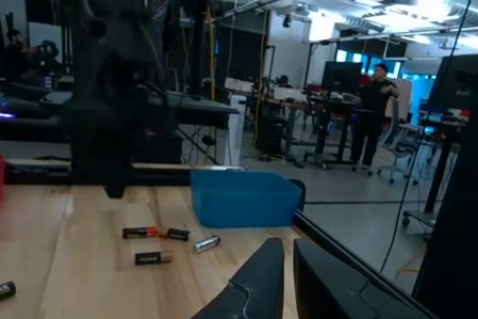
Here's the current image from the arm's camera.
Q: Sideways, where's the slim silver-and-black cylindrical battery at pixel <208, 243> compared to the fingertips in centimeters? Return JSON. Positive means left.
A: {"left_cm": 8}
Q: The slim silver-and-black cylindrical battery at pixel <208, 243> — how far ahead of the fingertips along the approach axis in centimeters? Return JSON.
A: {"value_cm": 36}
